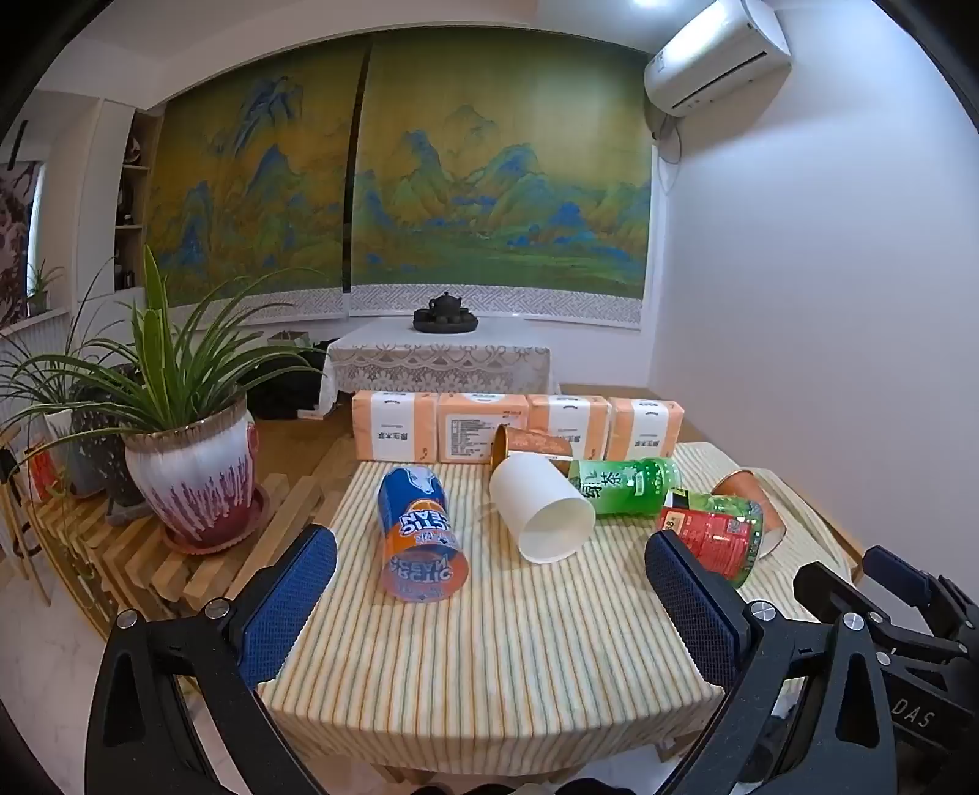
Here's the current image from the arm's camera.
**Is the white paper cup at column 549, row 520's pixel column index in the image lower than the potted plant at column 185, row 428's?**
no

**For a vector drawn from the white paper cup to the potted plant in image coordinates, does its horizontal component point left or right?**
left

